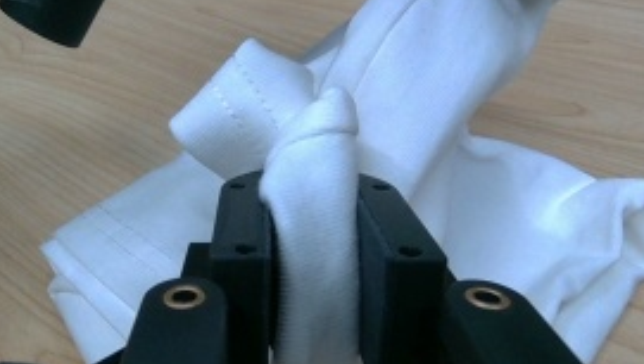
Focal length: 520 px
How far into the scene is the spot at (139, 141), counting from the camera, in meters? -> Around 0.249 meters
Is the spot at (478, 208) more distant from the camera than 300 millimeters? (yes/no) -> No
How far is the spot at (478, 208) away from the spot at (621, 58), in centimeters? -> Around 14.5 centimeters
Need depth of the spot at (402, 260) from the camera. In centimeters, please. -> Around 7.4 centimeters
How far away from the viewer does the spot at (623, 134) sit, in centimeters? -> Around 23.2 centimeters
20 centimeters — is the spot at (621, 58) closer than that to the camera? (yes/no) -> No
